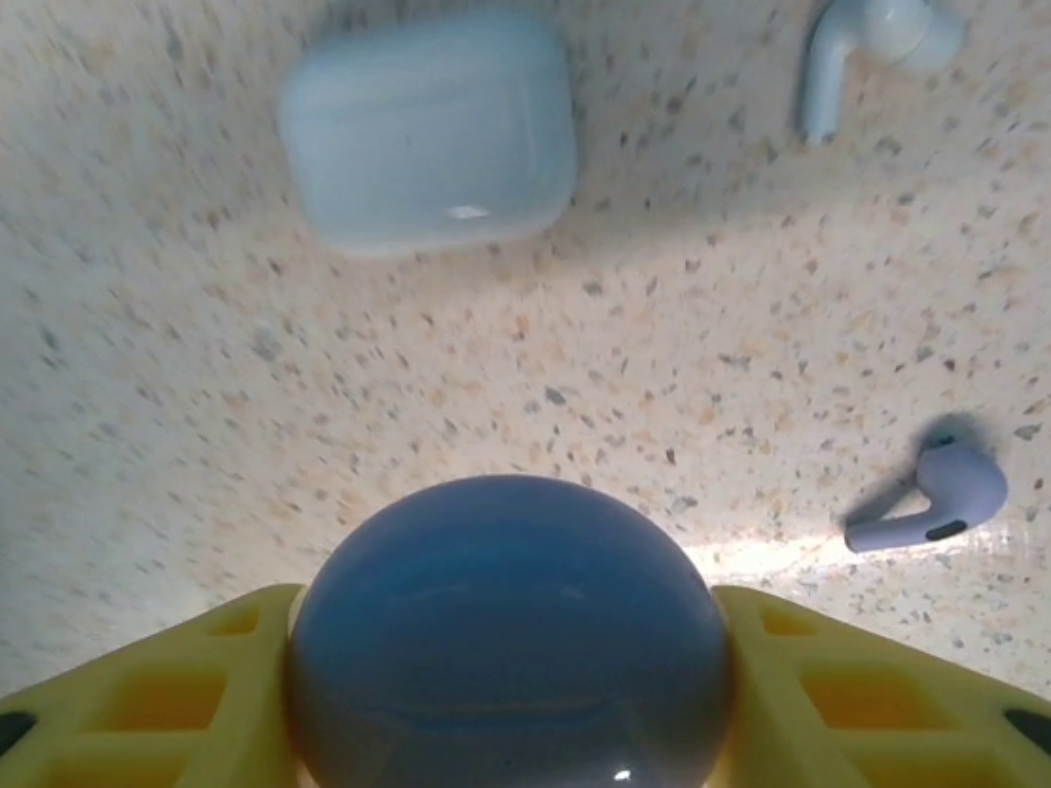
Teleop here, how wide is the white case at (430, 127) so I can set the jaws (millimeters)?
58 mm
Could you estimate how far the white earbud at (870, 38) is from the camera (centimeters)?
12.9 cm
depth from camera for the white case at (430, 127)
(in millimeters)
140 mm
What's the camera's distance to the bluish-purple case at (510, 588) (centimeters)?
7.1 cm
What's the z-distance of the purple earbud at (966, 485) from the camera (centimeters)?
14.4 cm
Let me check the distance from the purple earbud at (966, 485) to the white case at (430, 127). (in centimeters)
12.5 cm
